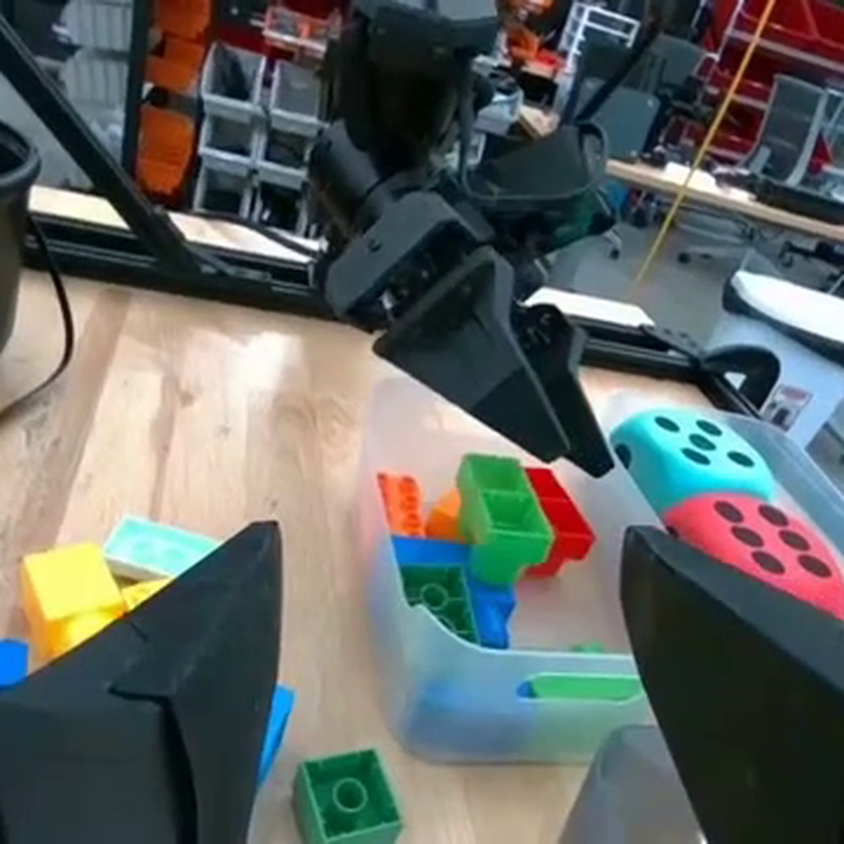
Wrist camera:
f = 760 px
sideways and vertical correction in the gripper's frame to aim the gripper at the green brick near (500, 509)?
Shift 4.3cm to the right and 11.0cm down.
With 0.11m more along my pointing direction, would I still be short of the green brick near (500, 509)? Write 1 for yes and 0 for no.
1
